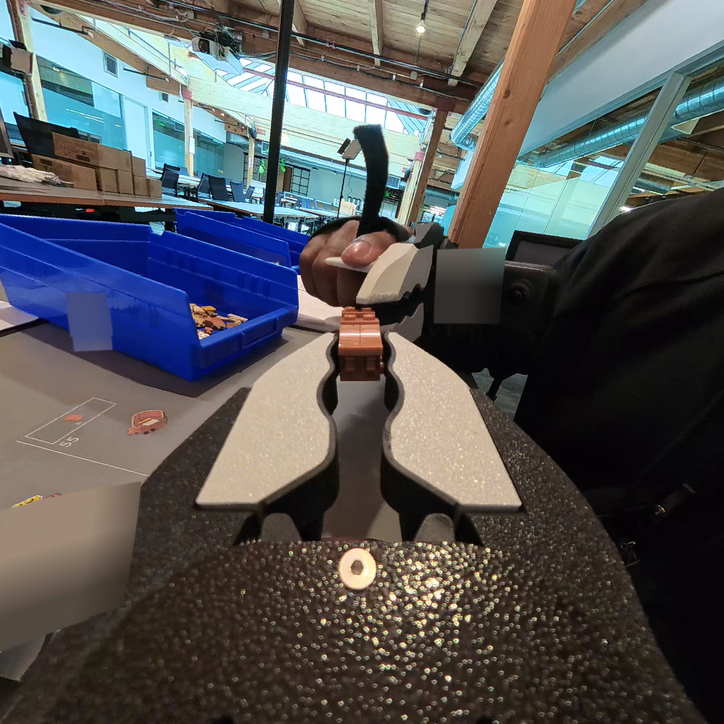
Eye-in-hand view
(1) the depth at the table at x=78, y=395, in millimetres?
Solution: 269 millimetres
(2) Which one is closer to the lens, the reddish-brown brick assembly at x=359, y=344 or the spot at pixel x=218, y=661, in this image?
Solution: The spot at pixel x=218, y=661
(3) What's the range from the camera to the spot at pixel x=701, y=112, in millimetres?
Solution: 2446 millimetres
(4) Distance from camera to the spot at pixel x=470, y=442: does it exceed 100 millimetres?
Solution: No
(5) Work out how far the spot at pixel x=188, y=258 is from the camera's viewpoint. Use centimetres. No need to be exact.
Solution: 49 centimetres
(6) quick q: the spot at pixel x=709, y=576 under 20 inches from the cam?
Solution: Yes
